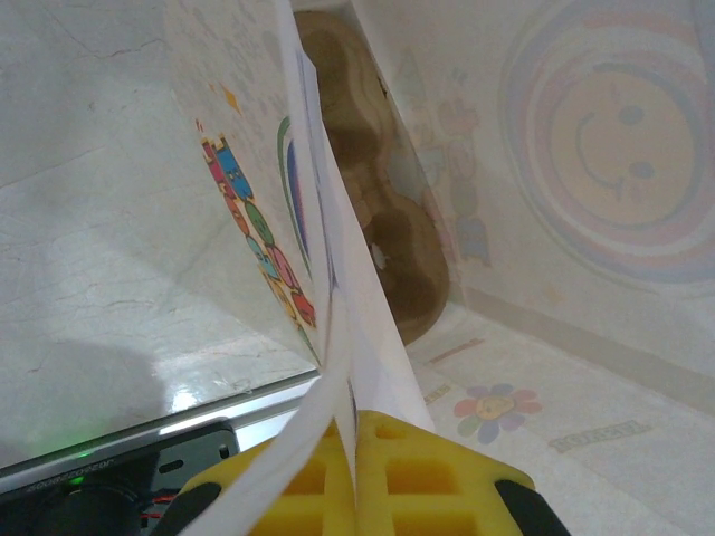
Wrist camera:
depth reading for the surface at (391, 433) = 8.0 cm
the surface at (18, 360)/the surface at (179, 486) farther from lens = the surface at (179, 486)
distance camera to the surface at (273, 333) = 31.4 cm
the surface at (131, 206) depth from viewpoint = 26.7 cm
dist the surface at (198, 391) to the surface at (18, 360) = 10.7 cm
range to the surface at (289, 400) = 32.8 cm
